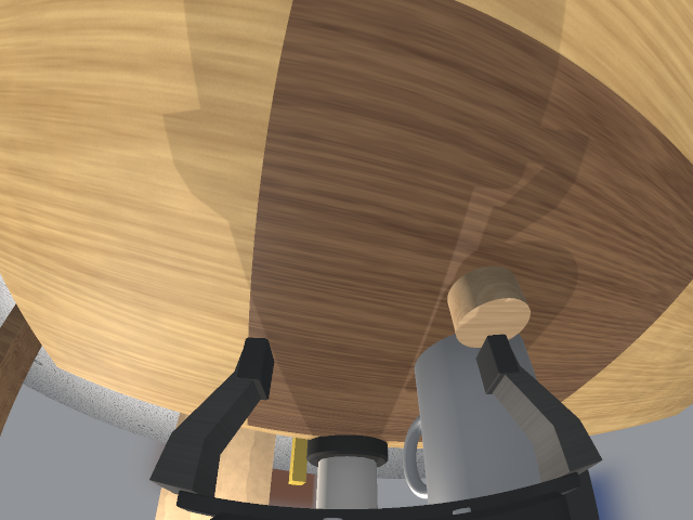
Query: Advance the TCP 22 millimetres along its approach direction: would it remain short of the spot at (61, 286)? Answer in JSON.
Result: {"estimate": true}
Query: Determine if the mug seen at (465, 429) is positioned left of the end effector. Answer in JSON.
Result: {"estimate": false}
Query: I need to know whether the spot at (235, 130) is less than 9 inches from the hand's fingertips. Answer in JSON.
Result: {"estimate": true}
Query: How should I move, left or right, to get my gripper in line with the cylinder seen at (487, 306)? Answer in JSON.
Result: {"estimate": "right"}
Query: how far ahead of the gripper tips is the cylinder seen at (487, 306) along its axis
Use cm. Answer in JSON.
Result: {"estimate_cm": 1.5}
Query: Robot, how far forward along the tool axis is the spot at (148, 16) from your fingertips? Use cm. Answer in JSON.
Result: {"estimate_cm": 3.5}
